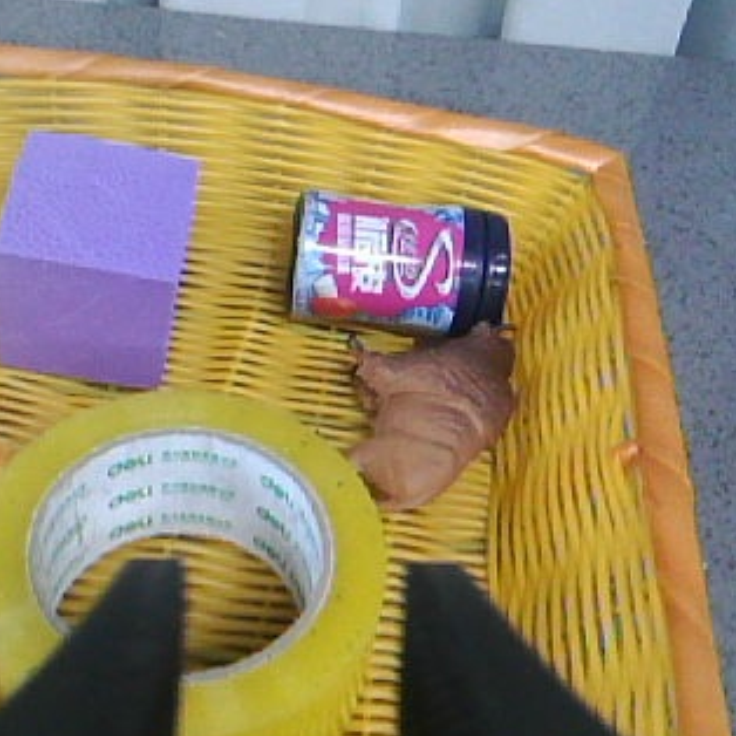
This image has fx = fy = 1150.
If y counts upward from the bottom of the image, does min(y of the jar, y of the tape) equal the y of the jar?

no

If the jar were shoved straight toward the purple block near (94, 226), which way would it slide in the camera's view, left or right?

left

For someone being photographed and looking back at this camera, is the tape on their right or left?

right

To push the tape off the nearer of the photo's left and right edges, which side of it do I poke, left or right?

right

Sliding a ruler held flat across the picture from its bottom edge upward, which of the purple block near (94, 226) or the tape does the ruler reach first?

the tape

